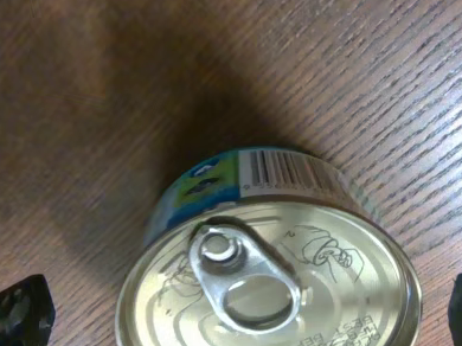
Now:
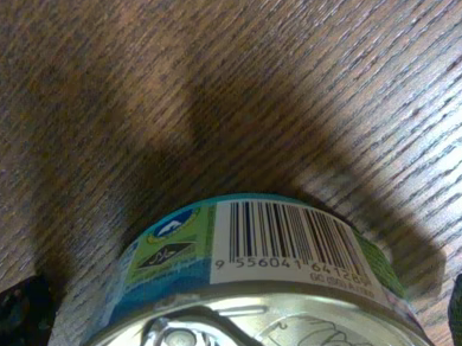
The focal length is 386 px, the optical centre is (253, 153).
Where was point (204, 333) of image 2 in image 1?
[234, 239]
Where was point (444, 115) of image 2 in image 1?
[416, 85]
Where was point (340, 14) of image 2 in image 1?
[335, 6]
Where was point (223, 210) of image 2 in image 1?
[244, 155]
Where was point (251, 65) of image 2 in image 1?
[267, 45]
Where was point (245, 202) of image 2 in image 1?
[261, 150]
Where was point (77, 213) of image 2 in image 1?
[126, 163]
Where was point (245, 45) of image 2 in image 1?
[263, 29]
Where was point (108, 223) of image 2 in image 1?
[149, 173]
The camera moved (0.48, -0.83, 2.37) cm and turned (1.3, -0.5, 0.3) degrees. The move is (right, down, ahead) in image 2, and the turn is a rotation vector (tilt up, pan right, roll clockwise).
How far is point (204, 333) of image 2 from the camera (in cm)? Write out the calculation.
Match in image 1: (234, 239)
Lens distortion: small
Without the rotation = (234, 239) rotated by (-1.3, 0.5, -0.3) degrees = (238, 248)
Parallax in y = 248 − 333 = -85 px
Pixels from centre = 248 − 153 = 95 px
Depth = (focal length × move down − pixels from centre × move ahead) ÷ parallax = (386 × (-0.83) − 95 × 2.37) ÷ (-85) = (-320.38 − 225.15) ÷ (-85) = -545.53 ÷ (-85) = 6.4 cm
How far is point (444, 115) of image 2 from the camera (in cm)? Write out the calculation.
Match in image 1: (416, 85)
Lens distortion: small
Without the rotation = (416, 85) rotated by (-1.3, 0.5, -0.3) degrees = (419, 93)
Parallax in x = 419 − 444 = -25 px
Pixels from centre = 419 − 253 = 166 px
Depth = (focal length × move right − pixels from centre × move ahead) ÷ parallax = (386 × 0.48 − 166 × 2.37) ÷ (-25) = (185.28 − 393.42) ÷ (-25) = -208.14 ÷ (-25) = 8.3 cm
